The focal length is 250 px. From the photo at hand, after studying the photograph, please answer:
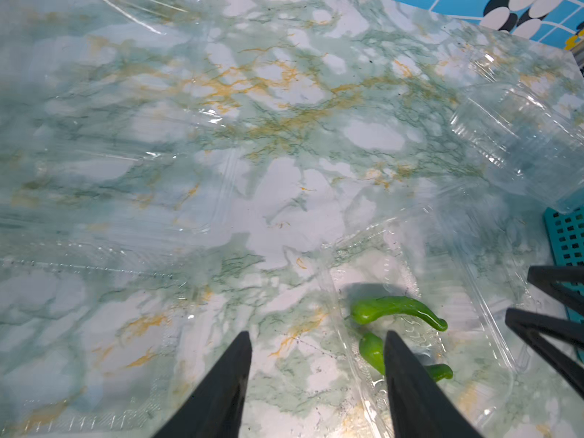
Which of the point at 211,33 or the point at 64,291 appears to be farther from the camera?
the point at 211,33

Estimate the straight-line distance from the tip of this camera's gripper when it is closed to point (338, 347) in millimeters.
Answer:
152

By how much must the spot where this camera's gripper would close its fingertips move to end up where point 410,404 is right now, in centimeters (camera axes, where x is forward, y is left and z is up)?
(-2.6, -2.6, -0.5)

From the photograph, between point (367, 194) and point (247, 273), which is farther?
point (367, 194)

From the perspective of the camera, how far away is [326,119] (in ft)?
0.948

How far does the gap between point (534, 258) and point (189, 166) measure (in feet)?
1.440

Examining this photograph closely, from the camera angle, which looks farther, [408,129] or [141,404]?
[408,129]

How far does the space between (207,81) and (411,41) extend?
1.047 ft

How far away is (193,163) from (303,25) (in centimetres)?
23.4

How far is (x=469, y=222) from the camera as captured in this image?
296 mm

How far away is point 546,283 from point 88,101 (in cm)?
41.2

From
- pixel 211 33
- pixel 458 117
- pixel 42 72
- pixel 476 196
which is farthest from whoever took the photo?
pixel 458 117

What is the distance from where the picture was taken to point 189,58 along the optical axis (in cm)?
26.9

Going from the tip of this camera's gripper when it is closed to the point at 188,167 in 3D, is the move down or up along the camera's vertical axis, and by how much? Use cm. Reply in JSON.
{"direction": "up", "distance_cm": 9.2}

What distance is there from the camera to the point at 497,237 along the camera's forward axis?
0.300 m

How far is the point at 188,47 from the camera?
0.893 ft

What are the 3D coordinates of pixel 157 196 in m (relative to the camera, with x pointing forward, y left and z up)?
(0.230, 0.119, 0.020)

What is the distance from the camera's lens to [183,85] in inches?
10.26

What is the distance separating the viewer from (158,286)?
0.214m

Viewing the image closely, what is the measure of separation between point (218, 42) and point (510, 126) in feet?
1.474

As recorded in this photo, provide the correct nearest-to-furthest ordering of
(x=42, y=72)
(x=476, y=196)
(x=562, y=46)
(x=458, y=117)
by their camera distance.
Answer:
(x=42, y=72) < (x=476, y=196) < (x=458, y=117) < (x=562, y=46)

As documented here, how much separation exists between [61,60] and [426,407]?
0.357m

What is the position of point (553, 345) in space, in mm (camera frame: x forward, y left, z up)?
(146, -167, -76)

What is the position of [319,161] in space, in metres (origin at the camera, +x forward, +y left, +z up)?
(0.273, -0.032, 0.061)

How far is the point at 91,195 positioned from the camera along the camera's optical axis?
0.722ft

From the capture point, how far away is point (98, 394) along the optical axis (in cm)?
19.1

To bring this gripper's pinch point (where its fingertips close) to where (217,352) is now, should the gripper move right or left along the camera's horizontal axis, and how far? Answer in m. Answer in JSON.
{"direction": "left", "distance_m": 0.068}
